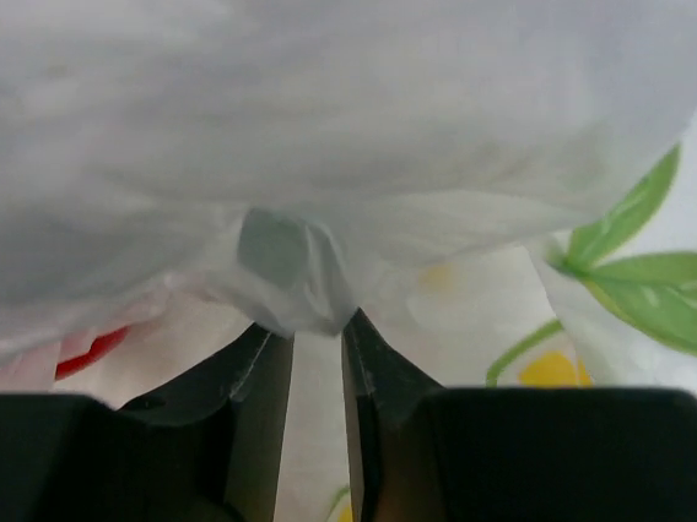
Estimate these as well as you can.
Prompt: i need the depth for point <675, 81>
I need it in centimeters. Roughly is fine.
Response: ~23 centimeters

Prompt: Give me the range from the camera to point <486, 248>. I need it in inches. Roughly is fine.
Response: ~9 inches

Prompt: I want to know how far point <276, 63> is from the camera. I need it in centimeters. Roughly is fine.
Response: ~20 centimeters

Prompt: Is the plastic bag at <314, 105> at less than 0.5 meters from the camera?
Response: yep

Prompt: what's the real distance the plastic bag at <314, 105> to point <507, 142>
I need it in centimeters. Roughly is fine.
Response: ~9 centimeters

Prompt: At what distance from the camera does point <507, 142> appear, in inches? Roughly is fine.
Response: ~8 inches

